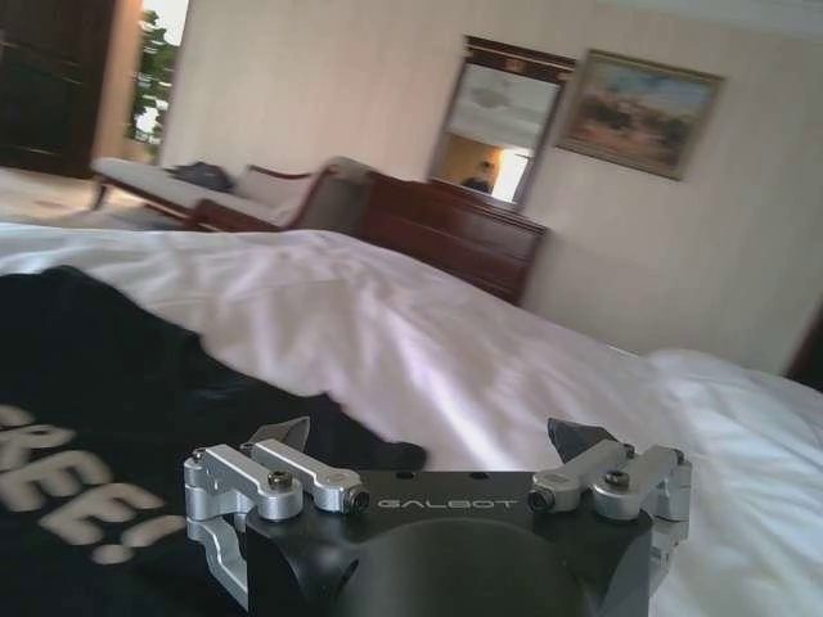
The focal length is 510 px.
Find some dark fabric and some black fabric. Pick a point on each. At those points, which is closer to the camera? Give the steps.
Dark fabric: at (201, 174), depth: about 370.2 cm
Black fabric: at (93, 365), depth: about 42.9 cm
Comparison: 42.9 < 370.2
Closer: black fabric
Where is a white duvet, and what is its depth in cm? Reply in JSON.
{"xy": [439, 365], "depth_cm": 67.7}
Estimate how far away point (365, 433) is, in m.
0.47
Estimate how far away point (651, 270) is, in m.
3.12
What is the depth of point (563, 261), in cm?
327.8
